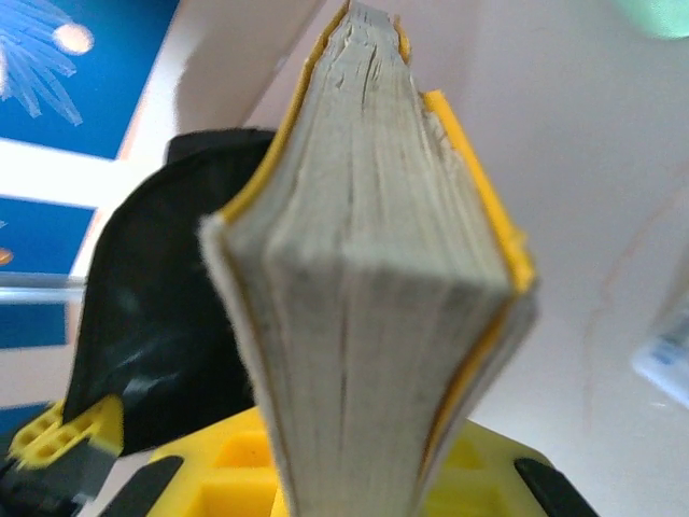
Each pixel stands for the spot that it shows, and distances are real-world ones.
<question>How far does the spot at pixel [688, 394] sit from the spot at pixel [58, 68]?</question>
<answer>67.0 cm</answer>
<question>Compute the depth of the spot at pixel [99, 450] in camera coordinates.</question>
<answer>28.6 cm</answer>
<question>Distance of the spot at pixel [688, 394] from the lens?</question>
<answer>21.6 cm</answer>
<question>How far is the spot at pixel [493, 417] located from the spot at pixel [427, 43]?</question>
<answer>30.8 cm</answer>
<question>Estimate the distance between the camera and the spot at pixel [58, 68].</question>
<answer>50.8 cm</answer>
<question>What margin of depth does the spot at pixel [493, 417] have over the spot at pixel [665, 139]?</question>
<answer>6.4 cm</answer>
